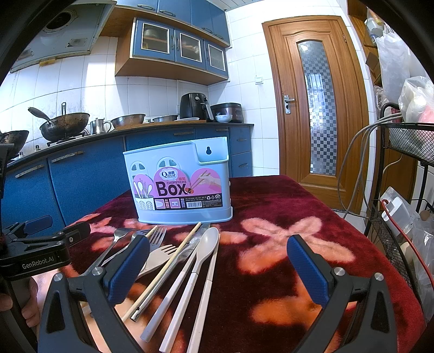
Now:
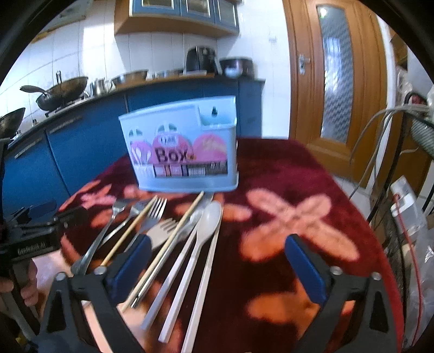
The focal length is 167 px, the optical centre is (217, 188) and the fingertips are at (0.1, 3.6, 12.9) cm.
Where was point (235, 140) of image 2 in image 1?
[228, 176]
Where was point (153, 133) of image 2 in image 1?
[154, 168]
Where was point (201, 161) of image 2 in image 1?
[198, 194]
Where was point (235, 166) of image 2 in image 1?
[229, 200]
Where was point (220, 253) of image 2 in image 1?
[220, 270]
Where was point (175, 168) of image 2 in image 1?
[174, 202]
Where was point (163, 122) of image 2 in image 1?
[164, 157]
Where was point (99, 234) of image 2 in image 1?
[100, 256]
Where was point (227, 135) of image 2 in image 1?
[221, 169]
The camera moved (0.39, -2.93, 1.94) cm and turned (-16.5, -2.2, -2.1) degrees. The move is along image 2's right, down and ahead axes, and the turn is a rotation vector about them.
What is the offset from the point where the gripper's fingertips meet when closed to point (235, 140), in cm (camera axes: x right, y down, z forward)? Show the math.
Match in image 1: (228, 176)
Lens distortion: too large to triangulate
Estimated depth ≈ 23.4 cm
Right of the camera ≈ 2.6 cm
Down from the camera ≈ -7.0 cm
From the fingertips = (right, down, depth) - fingertips = (2.6, -7.0, 23.4) - (0.1, 3.6, 12.9) = (2.5, -10.6, 10.5) cm
Would closing now pinch that exact spot? no
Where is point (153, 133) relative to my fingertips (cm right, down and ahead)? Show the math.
Match in image 1: (154, 168)
Lens distortion: too large to triangulate
Estimated depth ≈ 22.4 cm
Right of the camera ≈ -9.5 cm
Down from the camera ≈ -8.1 cm
From the fingertips = (right, down, depth) - fingertips = (-9.5, -8.1, 22.4) - (0.1, 3.6, 12.9) = (-9.6, -11.7, 9.5) cm
Would closing now pinch that exact spot? no
